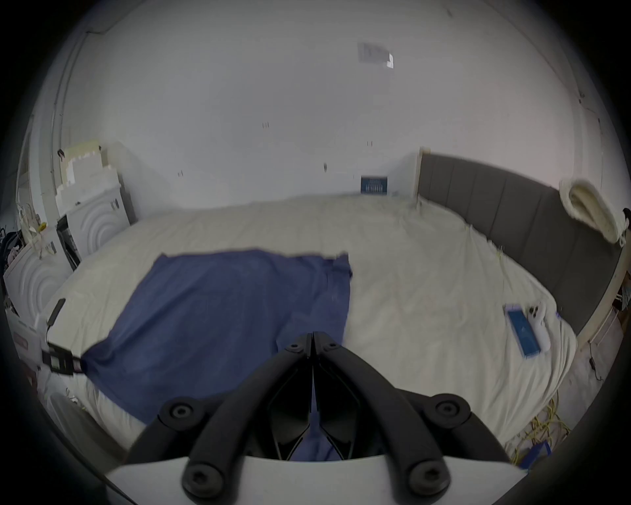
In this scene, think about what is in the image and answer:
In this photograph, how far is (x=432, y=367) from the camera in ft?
0.752

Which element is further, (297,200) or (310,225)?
(297,200)

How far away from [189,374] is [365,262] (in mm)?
463

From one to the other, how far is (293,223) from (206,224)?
0.439m

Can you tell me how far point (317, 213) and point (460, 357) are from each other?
71.9 cm

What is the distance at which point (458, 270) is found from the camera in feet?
1.342

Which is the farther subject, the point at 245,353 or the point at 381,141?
the point at 381,141

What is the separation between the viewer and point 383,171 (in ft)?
3.503

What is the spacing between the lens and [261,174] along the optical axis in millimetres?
1049

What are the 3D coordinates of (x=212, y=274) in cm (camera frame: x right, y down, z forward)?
(-27.3, 5.6, 44.5)

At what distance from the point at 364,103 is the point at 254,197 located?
0.902m

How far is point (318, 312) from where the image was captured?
1.088 feet

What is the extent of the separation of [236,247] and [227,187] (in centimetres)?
71.8

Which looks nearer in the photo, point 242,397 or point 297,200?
point 242,397

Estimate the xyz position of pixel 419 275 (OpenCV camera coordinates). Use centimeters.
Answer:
(25.8, 5.5, 41.7)

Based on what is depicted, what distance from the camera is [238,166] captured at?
1.012 m

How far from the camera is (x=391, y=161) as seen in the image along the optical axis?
1032 millimetres

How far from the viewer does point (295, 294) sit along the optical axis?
37.6 centimetres

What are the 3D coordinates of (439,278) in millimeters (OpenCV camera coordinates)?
(307, 63, 397)

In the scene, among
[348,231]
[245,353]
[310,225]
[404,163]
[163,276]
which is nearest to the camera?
[245,353]

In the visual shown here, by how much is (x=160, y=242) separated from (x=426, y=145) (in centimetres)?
159.5

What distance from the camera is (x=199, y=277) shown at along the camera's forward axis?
0.433m

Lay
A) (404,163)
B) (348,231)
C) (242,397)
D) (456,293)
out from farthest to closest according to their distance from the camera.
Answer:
1. (404,163)
2. (348,231)
3. (456,293)
4. (242,397)
